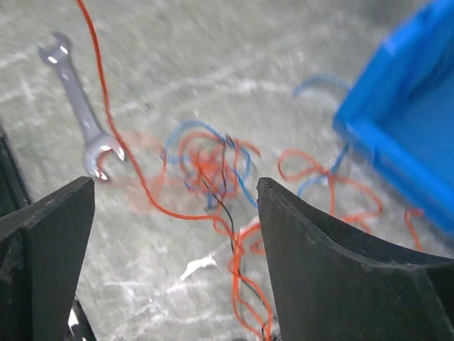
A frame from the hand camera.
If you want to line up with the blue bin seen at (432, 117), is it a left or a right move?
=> Right.
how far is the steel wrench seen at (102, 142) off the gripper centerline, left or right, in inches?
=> Left 3.5 in.
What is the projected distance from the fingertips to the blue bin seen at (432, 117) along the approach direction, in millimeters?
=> 127 mm.
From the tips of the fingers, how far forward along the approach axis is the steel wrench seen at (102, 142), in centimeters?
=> 16.9 cm.
